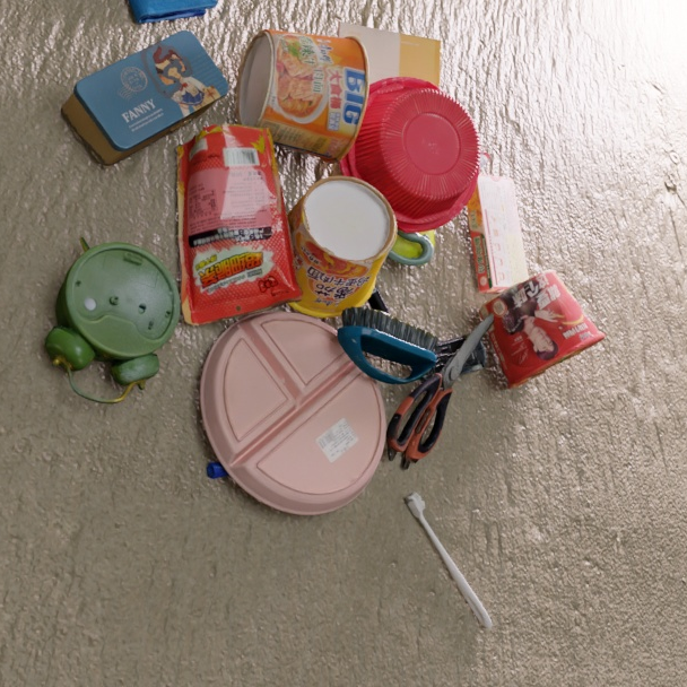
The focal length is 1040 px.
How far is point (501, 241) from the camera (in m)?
1.36
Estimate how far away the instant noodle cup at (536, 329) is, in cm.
130.3
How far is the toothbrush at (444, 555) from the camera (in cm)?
118.6
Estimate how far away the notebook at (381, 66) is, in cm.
127.3
